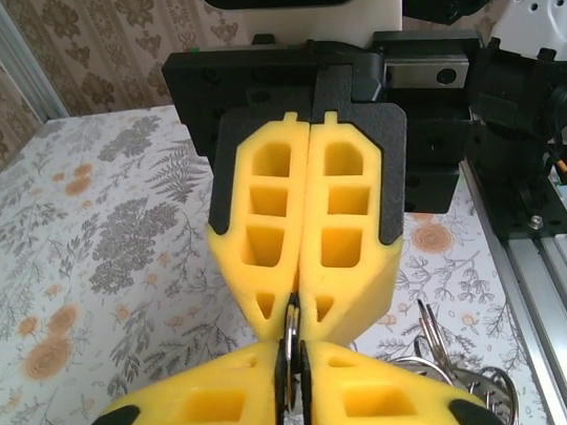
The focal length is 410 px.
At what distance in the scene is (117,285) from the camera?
0.451 m

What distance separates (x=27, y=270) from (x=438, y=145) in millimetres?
514

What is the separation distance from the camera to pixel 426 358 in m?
0.333

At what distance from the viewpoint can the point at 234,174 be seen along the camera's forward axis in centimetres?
11.3

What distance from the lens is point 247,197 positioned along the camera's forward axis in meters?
0.109

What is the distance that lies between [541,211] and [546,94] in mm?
120

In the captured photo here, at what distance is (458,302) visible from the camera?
363 mm

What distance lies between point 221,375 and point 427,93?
0.357ft

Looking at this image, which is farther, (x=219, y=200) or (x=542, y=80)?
(x=542, y=80)

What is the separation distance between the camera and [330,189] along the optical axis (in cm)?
10.7

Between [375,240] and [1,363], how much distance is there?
451 mm

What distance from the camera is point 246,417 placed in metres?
0.063

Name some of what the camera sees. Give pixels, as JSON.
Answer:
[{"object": "keyring", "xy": [293, 326]}]

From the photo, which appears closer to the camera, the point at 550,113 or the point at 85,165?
the point at 550,113

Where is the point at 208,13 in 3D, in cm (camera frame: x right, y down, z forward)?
(-12.4, -33.1, 67.3)

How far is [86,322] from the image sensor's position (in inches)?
16.57

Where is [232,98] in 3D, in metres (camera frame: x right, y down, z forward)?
(-0.017, -0.038, 0.134)

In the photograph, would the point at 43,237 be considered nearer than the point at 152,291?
No
